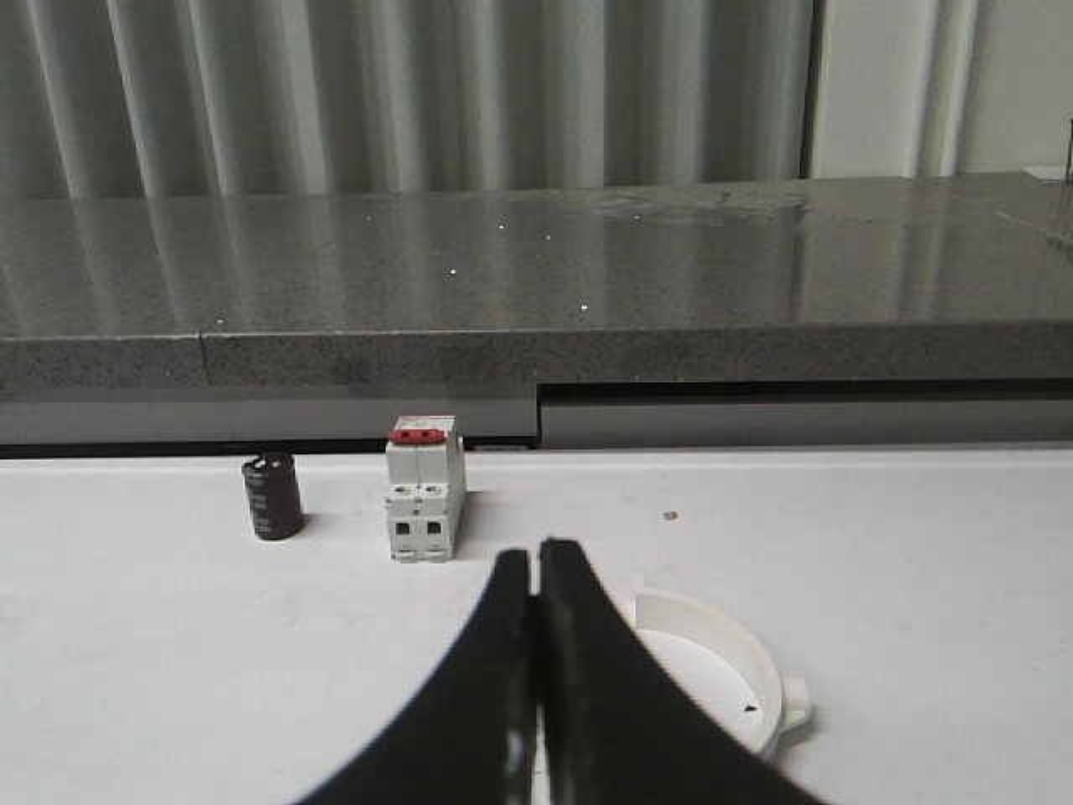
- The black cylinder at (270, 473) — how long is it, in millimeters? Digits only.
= 52
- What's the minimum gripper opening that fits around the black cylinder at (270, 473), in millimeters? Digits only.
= 29
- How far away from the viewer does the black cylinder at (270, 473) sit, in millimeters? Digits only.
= 492
